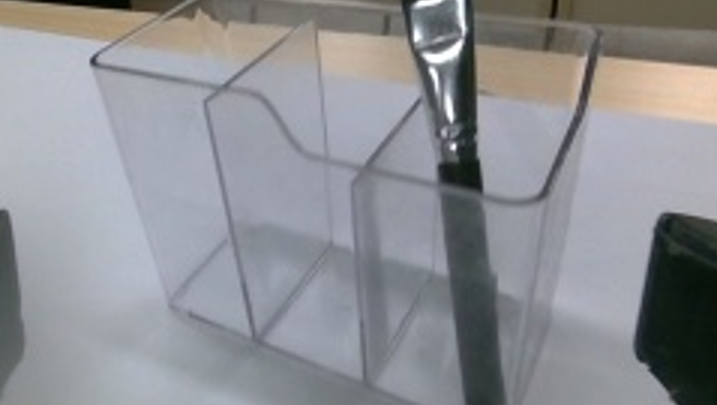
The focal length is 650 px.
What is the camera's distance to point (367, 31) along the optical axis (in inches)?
7.93

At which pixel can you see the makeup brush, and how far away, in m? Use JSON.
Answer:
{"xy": [451, 133], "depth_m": 0.183}

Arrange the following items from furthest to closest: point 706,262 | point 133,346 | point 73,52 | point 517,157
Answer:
point 73,52 → point 133,346 → point 517,157 → point 706,262

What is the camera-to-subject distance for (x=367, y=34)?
202 millimetres

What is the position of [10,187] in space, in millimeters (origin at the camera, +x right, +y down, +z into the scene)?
(-173, -7, 305)

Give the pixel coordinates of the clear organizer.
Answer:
[295, 205]

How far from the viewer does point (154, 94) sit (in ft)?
0.56

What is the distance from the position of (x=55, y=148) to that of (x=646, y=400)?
0.29 metres

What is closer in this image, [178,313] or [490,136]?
[490,136]

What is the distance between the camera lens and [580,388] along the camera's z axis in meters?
0.21

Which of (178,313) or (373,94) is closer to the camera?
(373,94)

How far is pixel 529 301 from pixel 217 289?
0.10 meters

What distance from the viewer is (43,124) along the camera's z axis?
1.152 ft

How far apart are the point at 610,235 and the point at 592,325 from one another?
1.88 inches

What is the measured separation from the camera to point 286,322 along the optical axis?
0.21m

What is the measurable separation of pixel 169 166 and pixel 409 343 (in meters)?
0.09

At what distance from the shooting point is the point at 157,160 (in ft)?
0.61

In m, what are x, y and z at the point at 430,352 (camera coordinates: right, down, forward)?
(0.019, 0.041, 0.182)

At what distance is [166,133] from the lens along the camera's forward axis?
0.18m
